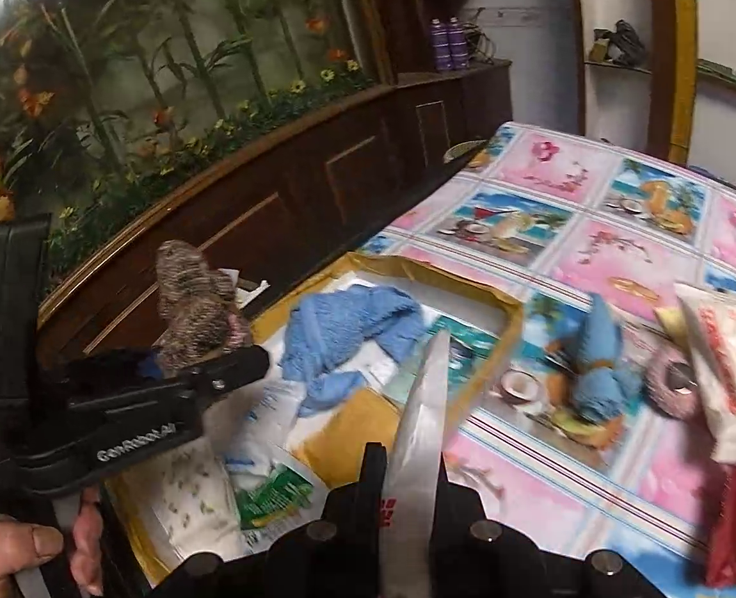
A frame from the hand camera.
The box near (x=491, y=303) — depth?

28.0 cm

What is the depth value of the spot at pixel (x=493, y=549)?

6.5 cm

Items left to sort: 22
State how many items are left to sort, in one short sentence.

There are 22 items left to sort.

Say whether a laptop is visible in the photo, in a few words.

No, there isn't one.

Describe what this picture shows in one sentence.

Black gripper parts are in front of a yellow-edged box holding a blue cloth and packets, beside a colorful patterned tablecloth with a rolled blue cloth on it, in a room with dark wood panelling.

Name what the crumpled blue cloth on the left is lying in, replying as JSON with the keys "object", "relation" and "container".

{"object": "crumpled blue cloth", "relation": "in", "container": "yellow-edged box"}

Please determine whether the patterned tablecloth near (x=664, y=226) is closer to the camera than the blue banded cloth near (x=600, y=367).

No

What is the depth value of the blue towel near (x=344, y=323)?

28.8 cm

